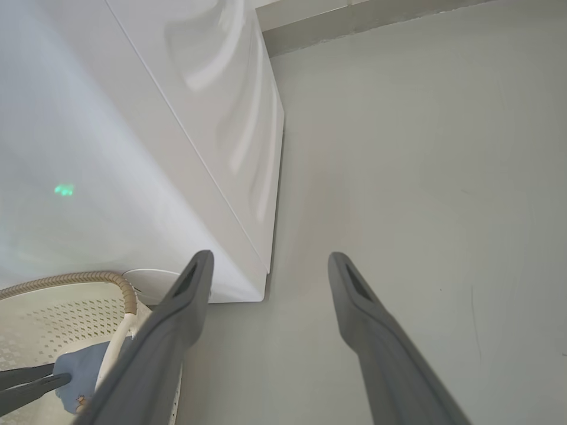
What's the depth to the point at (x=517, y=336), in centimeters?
25.5 centimeters
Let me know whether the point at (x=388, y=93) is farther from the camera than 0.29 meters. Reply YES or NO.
YES
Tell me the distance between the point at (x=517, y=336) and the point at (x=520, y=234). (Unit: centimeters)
11.2 centimeters
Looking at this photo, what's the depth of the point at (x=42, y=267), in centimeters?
29.0 centimeters
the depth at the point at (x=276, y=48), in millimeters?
719 millimeters
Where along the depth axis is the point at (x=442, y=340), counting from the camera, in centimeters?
26.9 centimeters
